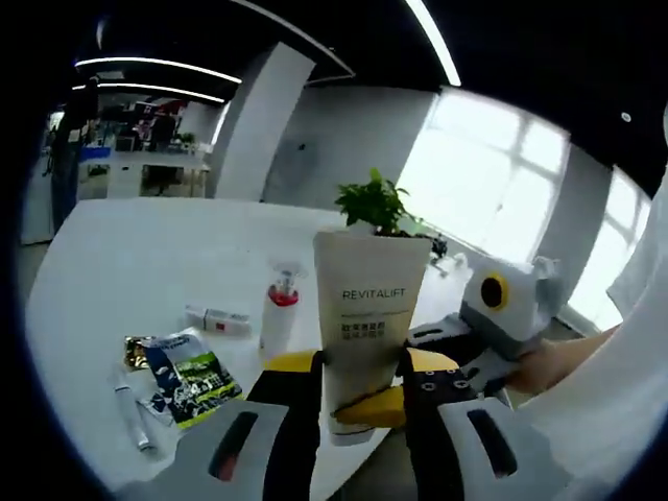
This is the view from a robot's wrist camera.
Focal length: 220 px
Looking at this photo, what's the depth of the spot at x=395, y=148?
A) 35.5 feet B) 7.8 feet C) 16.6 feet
B
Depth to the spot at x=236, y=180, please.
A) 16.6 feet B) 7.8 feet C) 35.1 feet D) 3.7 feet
B
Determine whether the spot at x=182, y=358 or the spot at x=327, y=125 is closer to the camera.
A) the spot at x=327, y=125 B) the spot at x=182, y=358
B
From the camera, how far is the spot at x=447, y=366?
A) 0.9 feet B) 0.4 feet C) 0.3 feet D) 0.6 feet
C
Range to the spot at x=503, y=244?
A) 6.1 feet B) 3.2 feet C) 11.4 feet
A
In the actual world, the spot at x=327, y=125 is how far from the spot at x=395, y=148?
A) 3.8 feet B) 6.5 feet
A
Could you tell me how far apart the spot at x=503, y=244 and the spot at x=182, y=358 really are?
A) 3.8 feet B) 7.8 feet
B
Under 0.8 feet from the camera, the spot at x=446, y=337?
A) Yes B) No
A
